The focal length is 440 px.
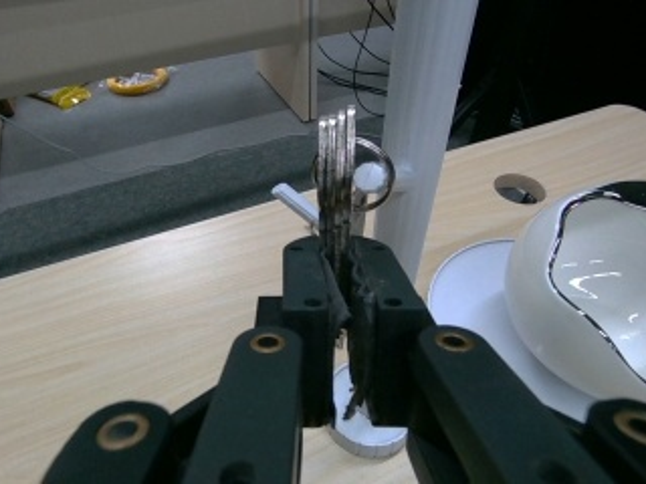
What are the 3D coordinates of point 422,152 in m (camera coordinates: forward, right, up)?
(0.151, 0.034, 0.031)

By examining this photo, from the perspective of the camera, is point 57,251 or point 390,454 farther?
point 57,251

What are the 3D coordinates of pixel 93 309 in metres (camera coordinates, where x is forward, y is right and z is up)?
(0.331, -0.178, -0.053)

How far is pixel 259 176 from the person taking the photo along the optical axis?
1.451 metres

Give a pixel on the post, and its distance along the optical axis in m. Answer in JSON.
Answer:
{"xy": [420, 122], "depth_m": 0.146}

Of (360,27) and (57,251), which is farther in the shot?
(360,27)

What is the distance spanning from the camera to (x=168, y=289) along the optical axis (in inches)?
13.64

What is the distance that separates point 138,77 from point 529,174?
1.809 metres

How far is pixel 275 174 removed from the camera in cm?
146.4

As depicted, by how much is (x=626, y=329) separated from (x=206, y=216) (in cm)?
116.0

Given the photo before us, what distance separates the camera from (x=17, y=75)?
1168 millimetres

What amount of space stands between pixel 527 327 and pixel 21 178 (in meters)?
1.655

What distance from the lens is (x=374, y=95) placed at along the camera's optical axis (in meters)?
1.794

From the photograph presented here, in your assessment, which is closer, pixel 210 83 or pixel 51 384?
pixel 51 384

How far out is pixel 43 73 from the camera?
119.3cm

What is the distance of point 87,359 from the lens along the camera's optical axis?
300 mm

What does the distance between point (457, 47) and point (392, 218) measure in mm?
61

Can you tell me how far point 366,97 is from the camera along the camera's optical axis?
1.784m
